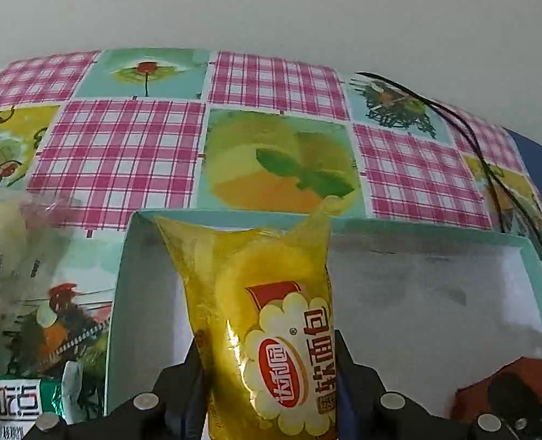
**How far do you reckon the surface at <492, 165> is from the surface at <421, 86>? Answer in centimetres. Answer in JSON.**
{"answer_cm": 12}

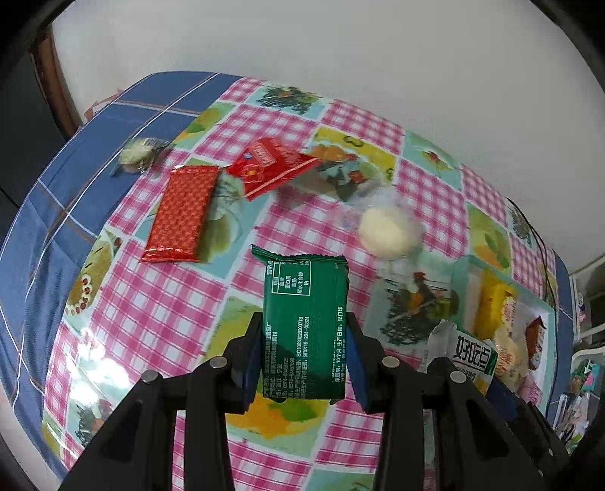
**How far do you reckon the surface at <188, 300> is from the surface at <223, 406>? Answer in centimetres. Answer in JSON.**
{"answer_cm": 14}

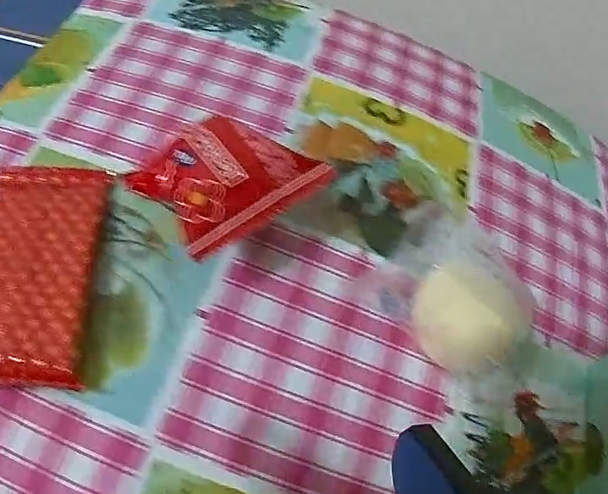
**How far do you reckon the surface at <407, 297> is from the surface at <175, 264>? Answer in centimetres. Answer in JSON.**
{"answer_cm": 12}

